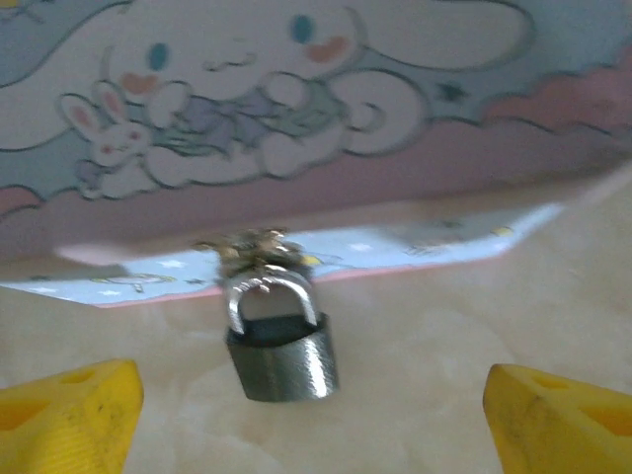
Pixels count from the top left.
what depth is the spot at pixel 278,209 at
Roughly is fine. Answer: 3 in.
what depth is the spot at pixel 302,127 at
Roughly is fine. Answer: 3 in.
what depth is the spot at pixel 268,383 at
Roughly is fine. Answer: 5 in.
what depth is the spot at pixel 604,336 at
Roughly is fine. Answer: 5 in.
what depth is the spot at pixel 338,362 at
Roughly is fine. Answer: 5 in.
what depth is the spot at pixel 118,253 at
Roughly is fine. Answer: 3 in.
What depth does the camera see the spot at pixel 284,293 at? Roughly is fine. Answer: 5 in.
